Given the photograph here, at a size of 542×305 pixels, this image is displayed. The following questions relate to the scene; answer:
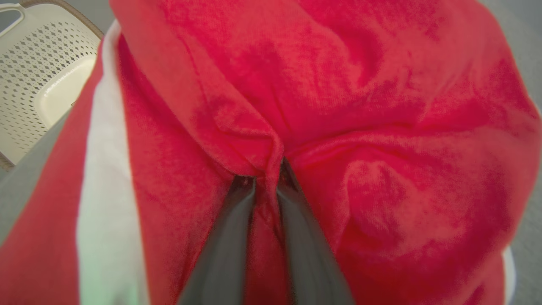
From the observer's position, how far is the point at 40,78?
42.8 cm

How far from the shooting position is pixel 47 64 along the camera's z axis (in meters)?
0.412

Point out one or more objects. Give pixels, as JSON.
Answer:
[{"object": "garment", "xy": [360, 127]}, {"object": "white basket", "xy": [37, 84]}]
